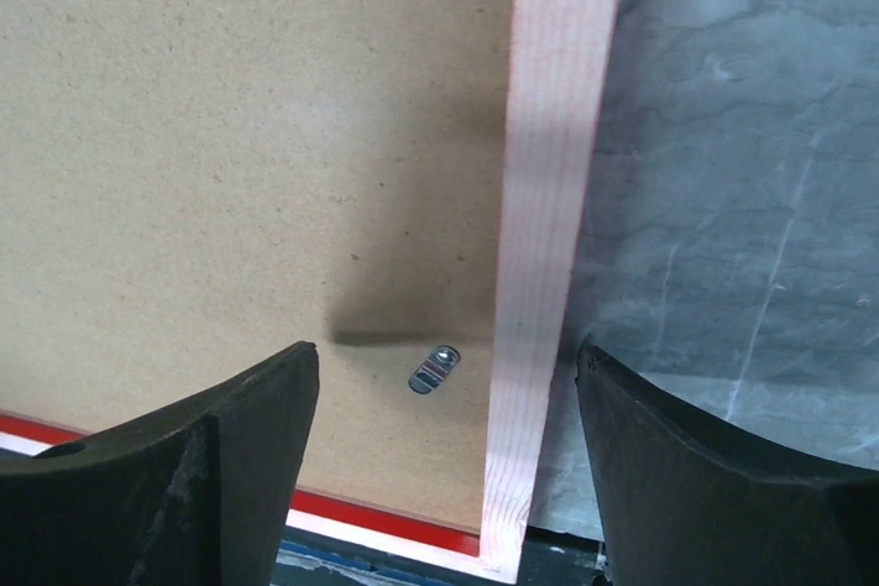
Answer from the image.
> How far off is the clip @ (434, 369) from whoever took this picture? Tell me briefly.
That's 158 millimeters.
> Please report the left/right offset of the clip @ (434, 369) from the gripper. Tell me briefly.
Looks like 3 millimeters to the left.
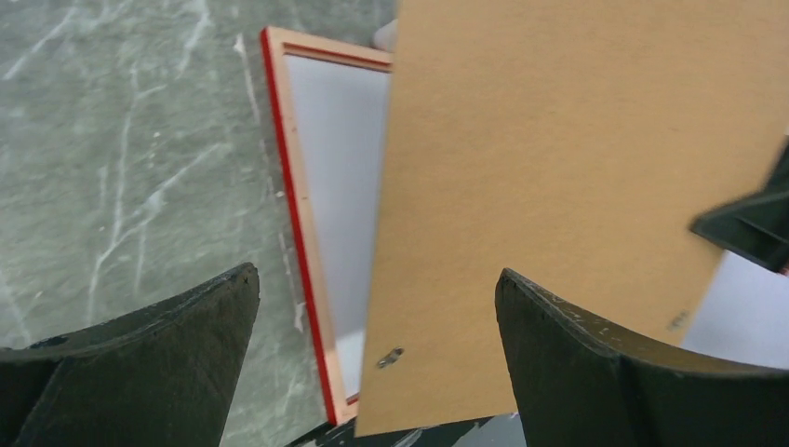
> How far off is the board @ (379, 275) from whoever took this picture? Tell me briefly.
That's 255 millimeters.
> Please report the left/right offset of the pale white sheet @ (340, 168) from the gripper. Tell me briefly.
Looks like 62 millimeters to the left.
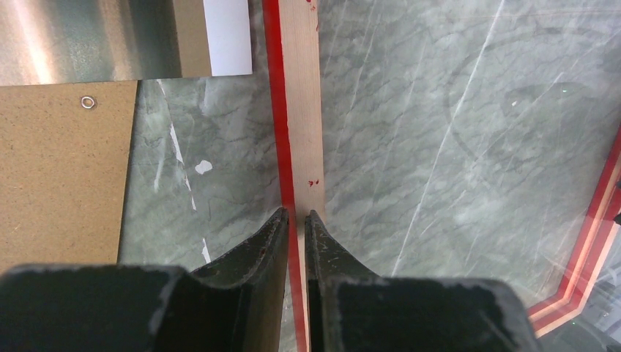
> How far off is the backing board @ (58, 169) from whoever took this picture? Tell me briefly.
That's 116 millimeters.
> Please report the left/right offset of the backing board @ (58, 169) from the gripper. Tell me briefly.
Looks like 87 millimeters to the left.
